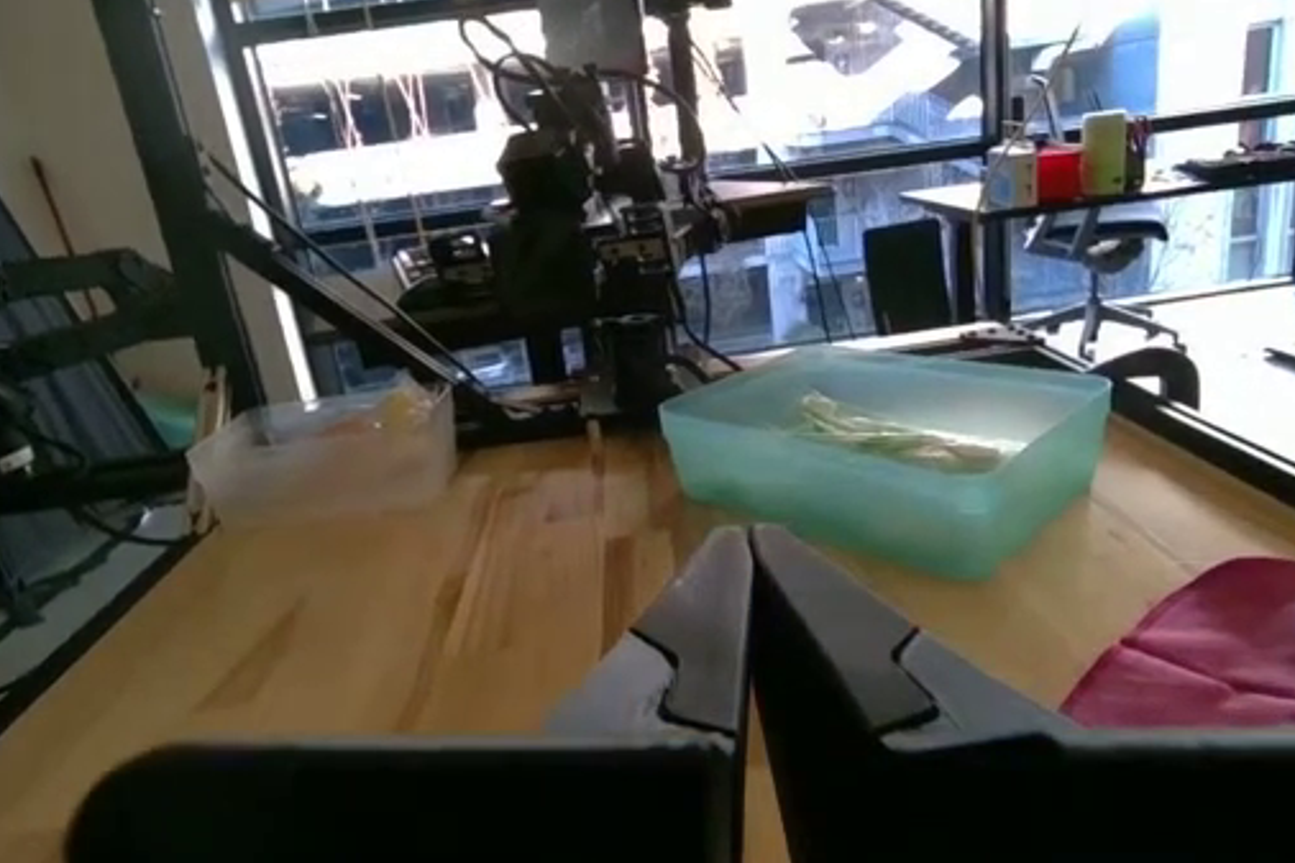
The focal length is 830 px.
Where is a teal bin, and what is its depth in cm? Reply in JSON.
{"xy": [932, 518], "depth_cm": 44.8}
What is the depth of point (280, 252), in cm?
70.4
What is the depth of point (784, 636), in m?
0.081
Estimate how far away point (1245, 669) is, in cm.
35.4
